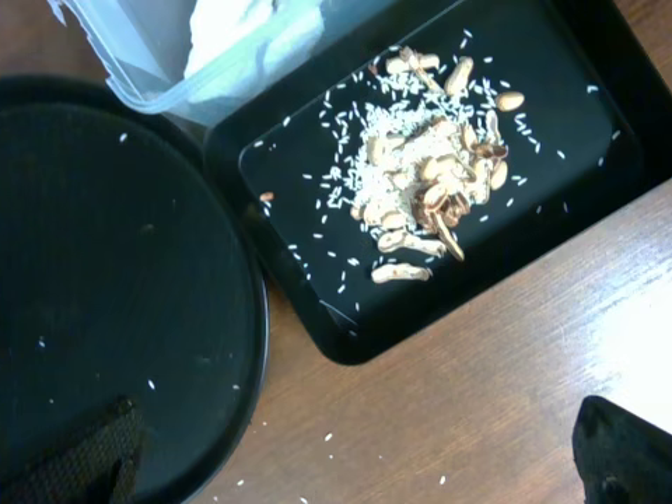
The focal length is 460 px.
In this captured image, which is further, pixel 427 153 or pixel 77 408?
pixel 77 408

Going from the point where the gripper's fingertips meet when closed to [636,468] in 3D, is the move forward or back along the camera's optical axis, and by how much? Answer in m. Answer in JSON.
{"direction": "back", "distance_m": 0.023}

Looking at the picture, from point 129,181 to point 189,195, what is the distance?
0.050m

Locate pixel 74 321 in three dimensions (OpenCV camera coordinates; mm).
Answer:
(-208, 55, 371)

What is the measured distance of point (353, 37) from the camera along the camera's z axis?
0.300m

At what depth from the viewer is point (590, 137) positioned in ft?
0.994

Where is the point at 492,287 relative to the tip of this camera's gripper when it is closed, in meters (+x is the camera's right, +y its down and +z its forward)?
(0.101, -0.011, 0.207)

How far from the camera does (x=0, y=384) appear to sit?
1.262 feet

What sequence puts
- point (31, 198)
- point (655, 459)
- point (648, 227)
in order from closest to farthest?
point (655, 459) → point (648, 227) → point (31, 198)

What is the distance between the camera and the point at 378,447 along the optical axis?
1.108 feet

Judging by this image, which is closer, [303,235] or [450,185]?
[450,185]

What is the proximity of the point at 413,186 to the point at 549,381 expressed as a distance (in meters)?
0.169

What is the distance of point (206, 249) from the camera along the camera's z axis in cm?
34.9

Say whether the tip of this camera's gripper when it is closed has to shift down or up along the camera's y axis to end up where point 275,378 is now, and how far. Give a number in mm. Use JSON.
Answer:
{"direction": "down", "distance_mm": 62}

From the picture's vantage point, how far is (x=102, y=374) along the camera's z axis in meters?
0.369

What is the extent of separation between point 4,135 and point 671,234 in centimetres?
50.5

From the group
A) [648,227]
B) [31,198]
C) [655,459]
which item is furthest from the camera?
[31,198]

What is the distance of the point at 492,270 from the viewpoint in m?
0.315

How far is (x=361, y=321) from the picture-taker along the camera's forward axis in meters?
0.335

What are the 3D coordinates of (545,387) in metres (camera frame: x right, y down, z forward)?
(0.149, 0.096, 0.316)

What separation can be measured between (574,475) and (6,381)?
451 mm

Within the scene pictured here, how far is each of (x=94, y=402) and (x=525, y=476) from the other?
0.338 metres

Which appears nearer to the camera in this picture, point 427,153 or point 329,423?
point 427,153

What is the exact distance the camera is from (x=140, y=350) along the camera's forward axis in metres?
0.363

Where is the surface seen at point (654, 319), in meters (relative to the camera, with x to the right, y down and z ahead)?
(0.220, 0.047, 0.302)

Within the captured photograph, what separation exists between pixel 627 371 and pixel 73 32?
0.487m

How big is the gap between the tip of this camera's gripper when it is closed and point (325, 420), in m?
0.265
